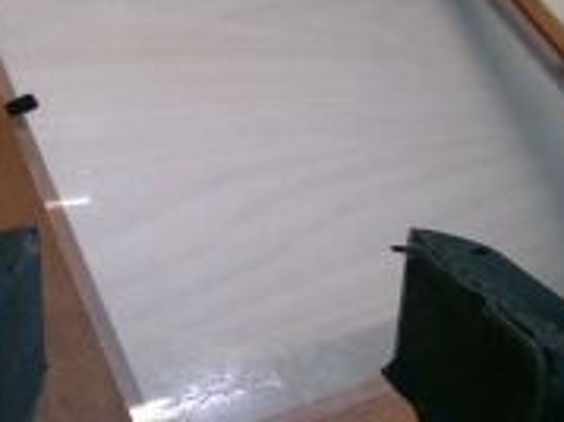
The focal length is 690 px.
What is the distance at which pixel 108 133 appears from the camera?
18.2cm

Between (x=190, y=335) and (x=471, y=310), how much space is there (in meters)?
0.10

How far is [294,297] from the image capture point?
0.636 ft

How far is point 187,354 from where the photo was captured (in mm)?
166

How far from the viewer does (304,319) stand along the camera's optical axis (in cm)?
19.2

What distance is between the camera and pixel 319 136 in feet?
0.76

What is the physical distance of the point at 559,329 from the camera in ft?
0.25

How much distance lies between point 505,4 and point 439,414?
243 millimetres

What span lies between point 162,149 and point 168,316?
49 millimetres

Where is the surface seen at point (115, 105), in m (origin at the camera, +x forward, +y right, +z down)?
(0.188, -0.047, -0.030)

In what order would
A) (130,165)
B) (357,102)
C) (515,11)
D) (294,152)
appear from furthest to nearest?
(515,11) → (357,102) → (294,152) → (130,165)

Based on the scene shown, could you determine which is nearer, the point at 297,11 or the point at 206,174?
the point at 206,174

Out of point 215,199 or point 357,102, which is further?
point 357,102

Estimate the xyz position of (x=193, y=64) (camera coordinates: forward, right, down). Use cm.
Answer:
(21.2, -2.8, -4.5)

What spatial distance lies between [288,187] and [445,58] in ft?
0.39

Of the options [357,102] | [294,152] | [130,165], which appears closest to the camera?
[130,165]

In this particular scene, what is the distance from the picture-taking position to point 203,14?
0.23 metres

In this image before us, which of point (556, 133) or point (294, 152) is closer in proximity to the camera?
point (294, 152)

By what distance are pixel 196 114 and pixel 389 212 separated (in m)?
0.07

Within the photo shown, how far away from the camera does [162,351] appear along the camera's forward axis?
0.534 ft

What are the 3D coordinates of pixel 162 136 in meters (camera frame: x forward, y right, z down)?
(0.192, -0.034, -0.021)

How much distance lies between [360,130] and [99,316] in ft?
0.51

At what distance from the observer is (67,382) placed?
105 mm
